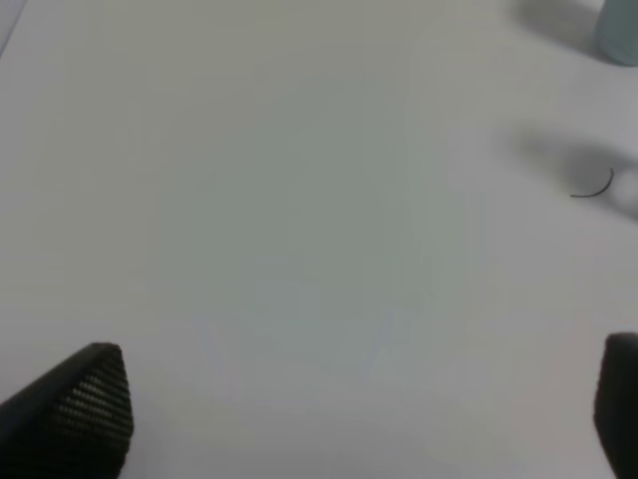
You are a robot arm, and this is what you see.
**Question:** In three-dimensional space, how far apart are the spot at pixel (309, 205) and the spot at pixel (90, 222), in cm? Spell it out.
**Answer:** Fifteen centimetres

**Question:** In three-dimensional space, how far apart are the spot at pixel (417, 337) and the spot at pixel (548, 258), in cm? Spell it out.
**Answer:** Eleven centimetres

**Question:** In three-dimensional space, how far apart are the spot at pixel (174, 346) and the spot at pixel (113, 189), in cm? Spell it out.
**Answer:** Fourteen centimetres

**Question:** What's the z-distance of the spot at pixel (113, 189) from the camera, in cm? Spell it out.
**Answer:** Forty-four centimetres

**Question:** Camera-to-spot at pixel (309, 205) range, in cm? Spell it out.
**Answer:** Forty-four centimetres

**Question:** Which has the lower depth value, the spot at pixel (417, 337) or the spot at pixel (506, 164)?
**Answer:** The spot at pixel (417, 337)

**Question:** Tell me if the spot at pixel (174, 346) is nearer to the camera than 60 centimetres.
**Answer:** Yes

